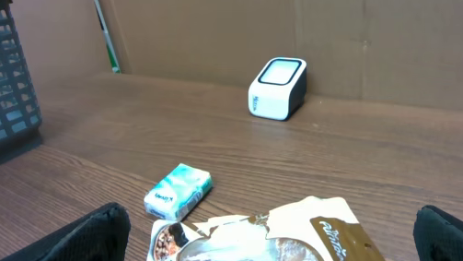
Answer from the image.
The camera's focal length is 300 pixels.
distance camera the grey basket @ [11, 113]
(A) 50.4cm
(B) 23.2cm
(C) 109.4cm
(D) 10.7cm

A

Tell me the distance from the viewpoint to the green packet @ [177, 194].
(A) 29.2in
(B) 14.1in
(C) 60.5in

B

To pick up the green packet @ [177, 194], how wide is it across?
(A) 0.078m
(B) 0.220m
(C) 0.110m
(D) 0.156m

A

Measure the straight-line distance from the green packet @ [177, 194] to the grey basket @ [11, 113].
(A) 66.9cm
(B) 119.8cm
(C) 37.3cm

C

